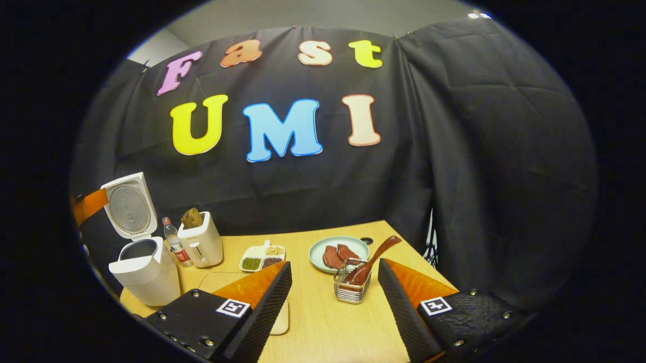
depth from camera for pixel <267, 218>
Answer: 80.7 cm
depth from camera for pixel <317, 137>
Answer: 80.8 cm
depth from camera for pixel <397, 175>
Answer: 86.9 cm
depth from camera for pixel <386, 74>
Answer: 81.8 cm
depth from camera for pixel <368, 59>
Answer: 81.8 cm
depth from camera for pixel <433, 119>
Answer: 74.1 cm
